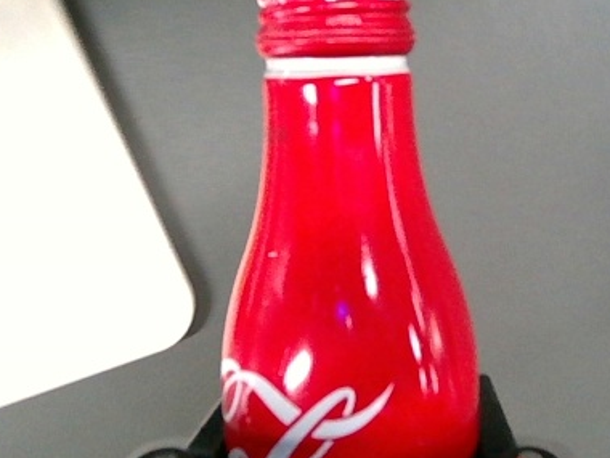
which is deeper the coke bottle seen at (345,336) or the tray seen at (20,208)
tray
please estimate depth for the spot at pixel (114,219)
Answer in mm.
420
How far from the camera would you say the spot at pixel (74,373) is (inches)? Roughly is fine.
18
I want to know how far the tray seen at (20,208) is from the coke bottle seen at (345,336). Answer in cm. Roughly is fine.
38
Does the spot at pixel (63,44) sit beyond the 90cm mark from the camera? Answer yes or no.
no
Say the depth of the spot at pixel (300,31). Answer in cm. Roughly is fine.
9
